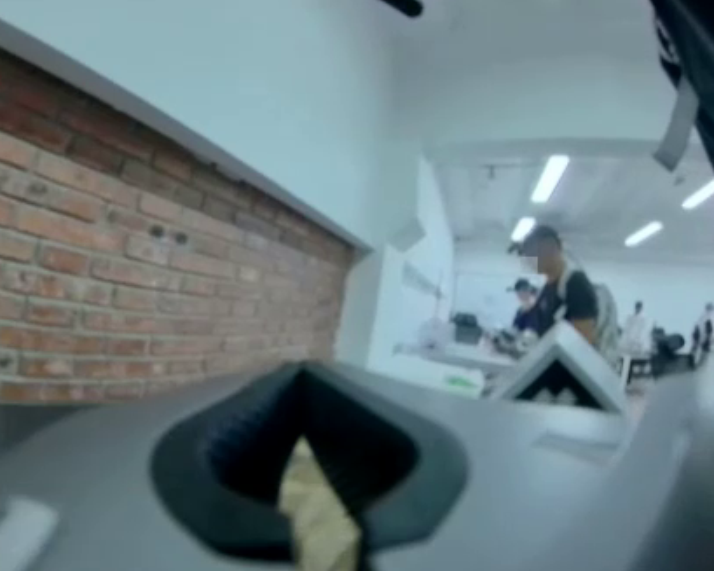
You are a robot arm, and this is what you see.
### If I'm looking through this camera, how far away is point (449, 88)? Report lengths in metres. A rough figure will do. Just the number.
1.4

### Ranking point (494, 138) and point (302, 96) by distance from the camera, which comes out farther?
point (494, 138)

### Estimate how far from the lens point (357, 288) is. Report lengths in metres. A rough figure will do. Just the number.
1.5

### dist point (412, 276) to point (357, 288)? Report lengths in metres. A rough figure will do. Just the number.
1.4

### Is point (475, 241) or is point (128, 365) the farther one from the camera?
point (475, 241)

